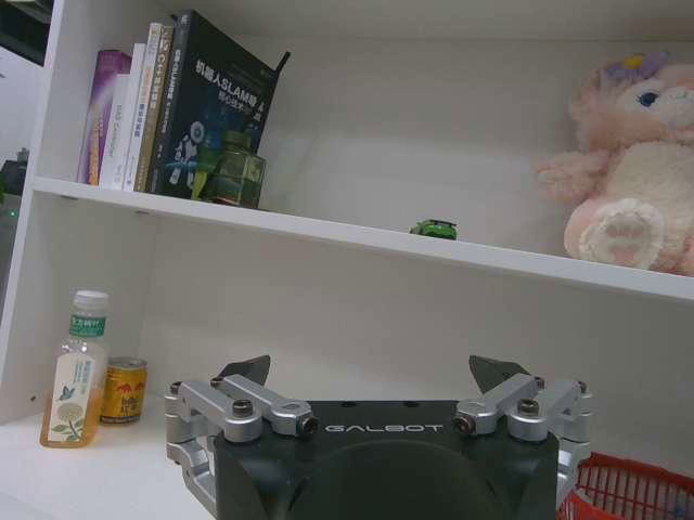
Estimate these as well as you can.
Distance of pixel (665, 125) from the lens, in millimeters?
451 mm

Checking: how far is pixel (272, 62) from my camera right now, in millimeters?
738 mm

For pixel (677, 252) and pixel (369, 176), which is farther from the camera?
pixel (369, 176)

I want to know how far pixel (445, 231) is from the camera. Report lengths in millimeters.
447 mm

Report the depth value at pixel (143, 65). Report lengths in millimeters.
586 mm

Find the depth of pixel (18, 320). Report lengths in millimeters.
583 mm

